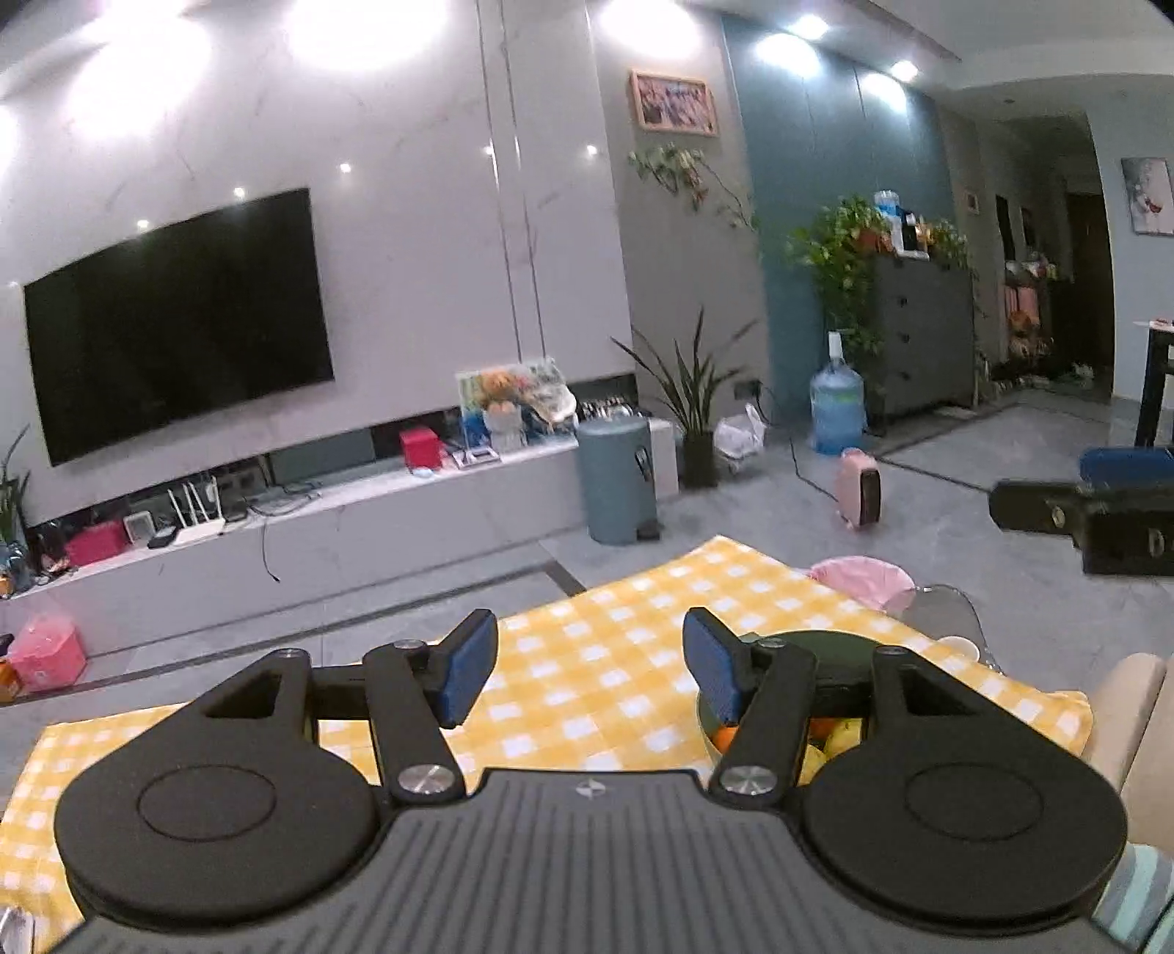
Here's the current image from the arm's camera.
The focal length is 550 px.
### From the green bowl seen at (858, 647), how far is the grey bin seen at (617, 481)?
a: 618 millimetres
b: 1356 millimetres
b

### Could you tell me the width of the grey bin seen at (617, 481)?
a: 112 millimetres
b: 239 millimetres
b

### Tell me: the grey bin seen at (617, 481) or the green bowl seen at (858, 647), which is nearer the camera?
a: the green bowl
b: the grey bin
a

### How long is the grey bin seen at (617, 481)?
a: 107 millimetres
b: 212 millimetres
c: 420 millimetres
c

